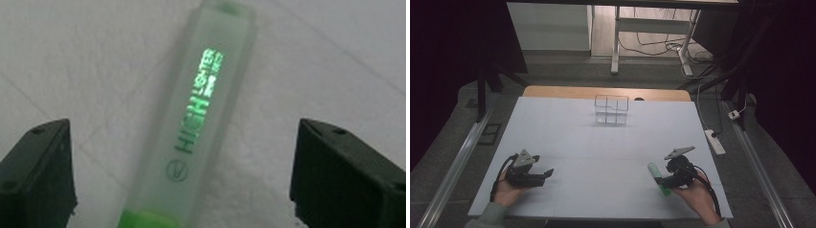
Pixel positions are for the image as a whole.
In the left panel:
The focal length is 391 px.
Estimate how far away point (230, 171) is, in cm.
13.8
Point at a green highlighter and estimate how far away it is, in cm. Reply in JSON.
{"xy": [176, 198], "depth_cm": 12.3}
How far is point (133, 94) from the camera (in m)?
0.146
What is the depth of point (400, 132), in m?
0.139
